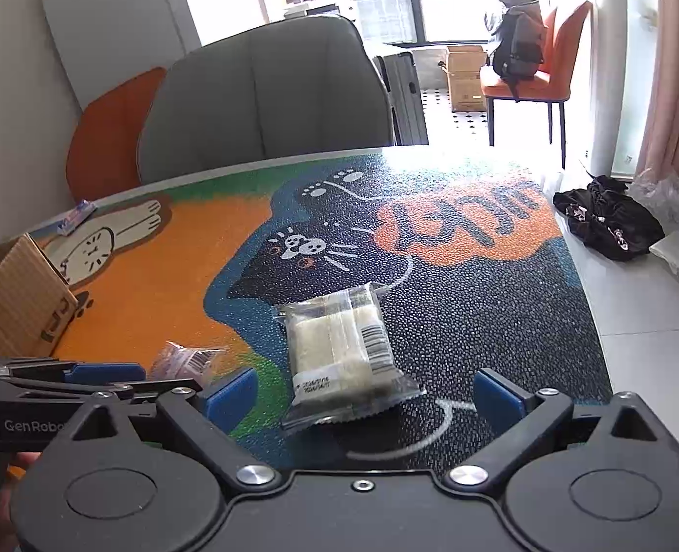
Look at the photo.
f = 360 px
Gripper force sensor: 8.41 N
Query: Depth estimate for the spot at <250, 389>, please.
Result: About 126 millimeters.
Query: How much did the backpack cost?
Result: I can't tell the backpack's price from the photo.
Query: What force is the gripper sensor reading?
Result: The gripper force sensor reads 8.41 N.
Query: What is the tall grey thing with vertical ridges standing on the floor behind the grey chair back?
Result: A suitcase
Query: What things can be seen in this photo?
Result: There is a painted table with clear-wrapped food packets and a cardboard box on it, a black gripper with blue pads, a grey and orange seat, a suitcase, a backpack on an orange chair, and a dark bundle and plastic bags on the floor.
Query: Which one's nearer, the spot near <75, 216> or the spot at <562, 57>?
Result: The spot near <75, 216>, by the look of it.
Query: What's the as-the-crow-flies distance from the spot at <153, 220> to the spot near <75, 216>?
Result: Roughly 215 millimeters.
